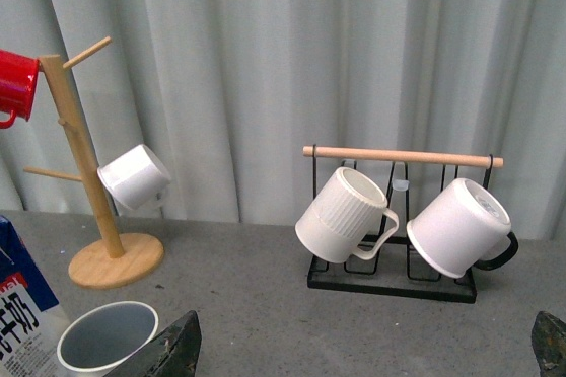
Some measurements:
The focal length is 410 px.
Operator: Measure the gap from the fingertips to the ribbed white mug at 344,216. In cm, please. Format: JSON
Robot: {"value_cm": 37.4}
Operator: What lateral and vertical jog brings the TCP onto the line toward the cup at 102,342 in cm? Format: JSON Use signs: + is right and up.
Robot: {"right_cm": -22.0, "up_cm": -21.3}
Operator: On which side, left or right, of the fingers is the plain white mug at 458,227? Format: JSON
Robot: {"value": "right"}
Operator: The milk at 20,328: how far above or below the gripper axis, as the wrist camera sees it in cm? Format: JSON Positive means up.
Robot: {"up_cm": -16.0}
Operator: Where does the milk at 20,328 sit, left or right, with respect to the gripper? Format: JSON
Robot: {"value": "left"}
